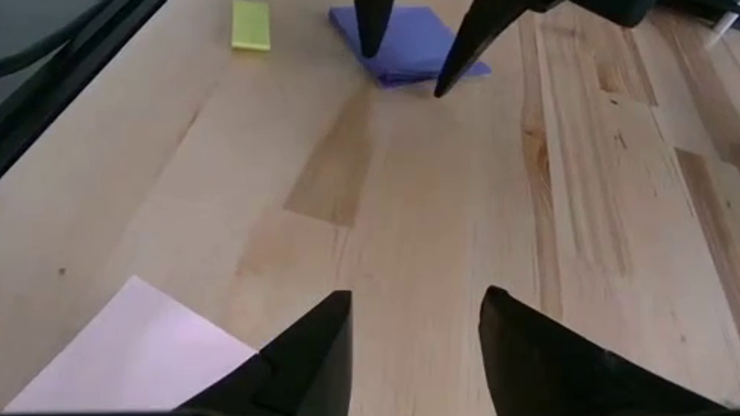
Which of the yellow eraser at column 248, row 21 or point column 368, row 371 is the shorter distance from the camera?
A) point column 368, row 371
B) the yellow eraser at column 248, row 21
A

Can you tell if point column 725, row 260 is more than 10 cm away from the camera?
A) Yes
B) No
A

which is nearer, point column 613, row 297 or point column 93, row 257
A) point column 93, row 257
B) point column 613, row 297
A

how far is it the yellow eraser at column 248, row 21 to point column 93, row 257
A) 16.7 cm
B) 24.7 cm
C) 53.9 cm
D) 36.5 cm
A

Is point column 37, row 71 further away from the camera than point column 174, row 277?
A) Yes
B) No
A

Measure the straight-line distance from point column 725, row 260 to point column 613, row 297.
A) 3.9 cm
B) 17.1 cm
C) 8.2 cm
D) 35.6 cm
C

